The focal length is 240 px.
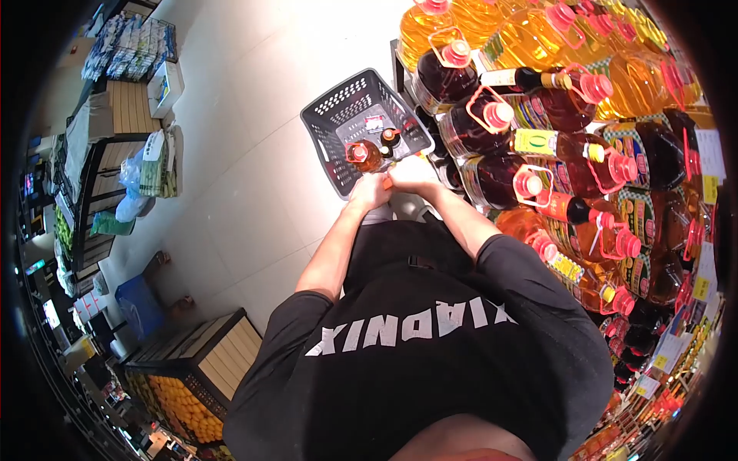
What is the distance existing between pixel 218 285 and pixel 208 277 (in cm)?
12.8

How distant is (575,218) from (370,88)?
995mm

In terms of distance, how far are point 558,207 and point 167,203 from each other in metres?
2.67

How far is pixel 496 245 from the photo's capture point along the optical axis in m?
0.35

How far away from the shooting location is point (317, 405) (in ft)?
0.55

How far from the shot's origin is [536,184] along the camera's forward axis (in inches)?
15.00

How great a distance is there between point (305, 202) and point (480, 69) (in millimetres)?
1214

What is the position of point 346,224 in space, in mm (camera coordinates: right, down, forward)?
(-55, -29, 494)

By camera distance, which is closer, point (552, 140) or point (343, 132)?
point (552, 140)

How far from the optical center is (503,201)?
1.768 ft

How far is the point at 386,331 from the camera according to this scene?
25.0cm

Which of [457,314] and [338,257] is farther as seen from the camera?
[338,257]

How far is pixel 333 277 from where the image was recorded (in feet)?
1.36

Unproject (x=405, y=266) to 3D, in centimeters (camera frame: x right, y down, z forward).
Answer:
(6.1, 5.3, 43.2)

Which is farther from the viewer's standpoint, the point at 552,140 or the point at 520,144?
the point at 520,144

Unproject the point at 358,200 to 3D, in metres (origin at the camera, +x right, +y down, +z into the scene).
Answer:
(-0.034, -0.088, 0.549)

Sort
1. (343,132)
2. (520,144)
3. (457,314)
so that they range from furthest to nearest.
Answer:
(343,132)
(520,144)
(457,314)

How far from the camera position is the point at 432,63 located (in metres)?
0.44

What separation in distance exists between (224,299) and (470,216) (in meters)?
2.08

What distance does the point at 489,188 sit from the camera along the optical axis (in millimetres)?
534

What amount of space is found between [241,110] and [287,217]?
2.817ft

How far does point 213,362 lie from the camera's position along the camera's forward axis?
1.08m

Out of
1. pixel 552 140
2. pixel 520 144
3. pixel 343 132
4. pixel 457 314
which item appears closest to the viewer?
pixel 457 314
